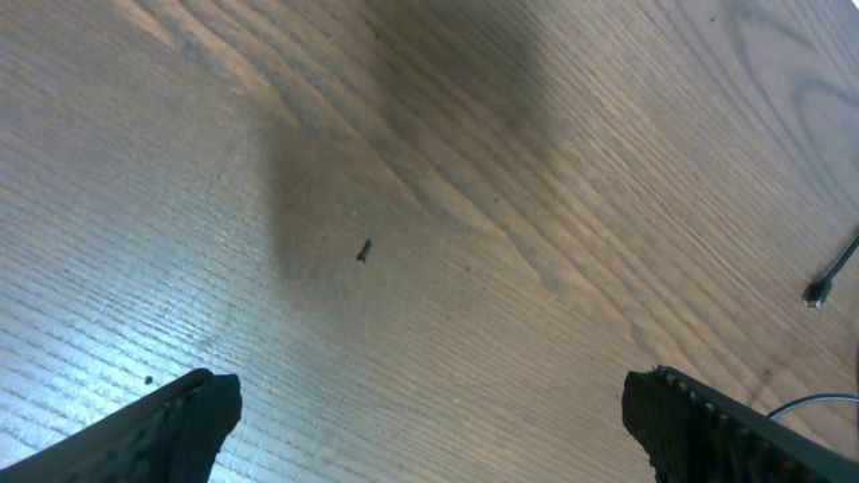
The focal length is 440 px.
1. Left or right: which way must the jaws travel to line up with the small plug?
right
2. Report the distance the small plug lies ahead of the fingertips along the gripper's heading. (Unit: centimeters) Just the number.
23.1
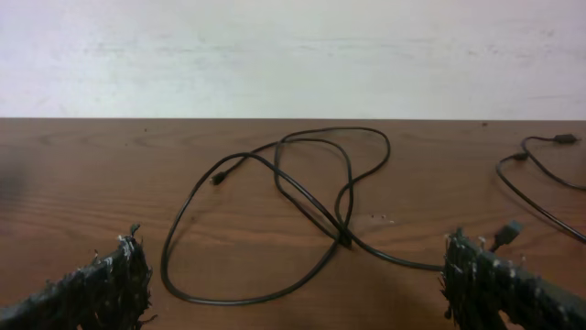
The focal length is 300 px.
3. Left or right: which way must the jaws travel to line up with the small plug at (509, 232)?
right
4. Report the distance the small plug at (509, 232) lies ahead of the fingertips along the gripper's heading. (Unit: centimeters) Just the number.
18.0
